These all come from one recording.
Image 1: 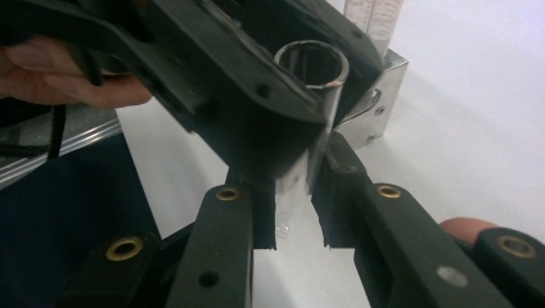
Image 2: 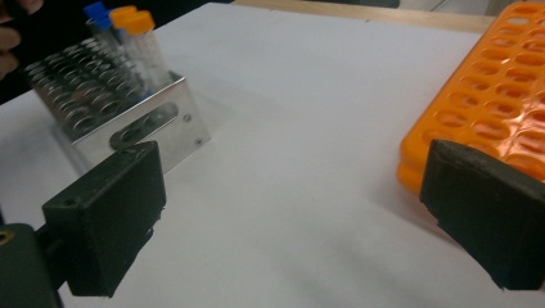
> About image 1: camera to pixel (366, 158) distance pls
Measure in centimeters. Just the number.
22.3
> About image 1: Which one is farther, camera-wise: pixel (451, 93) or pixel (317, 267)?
pixel (451, 93)
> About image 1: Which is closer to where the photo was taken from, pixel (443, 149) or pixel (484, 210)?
pixel (484, 210)
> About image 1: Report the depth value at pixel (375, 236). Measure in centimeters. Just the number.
6.4
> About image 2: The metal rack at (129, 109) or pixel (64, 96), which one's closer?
metal rack at (129, 109)
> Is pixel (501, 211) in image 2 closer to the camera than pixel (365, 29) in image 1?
yep
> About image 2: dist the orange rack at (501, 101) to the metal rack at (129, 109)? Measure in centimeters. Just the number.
26.9
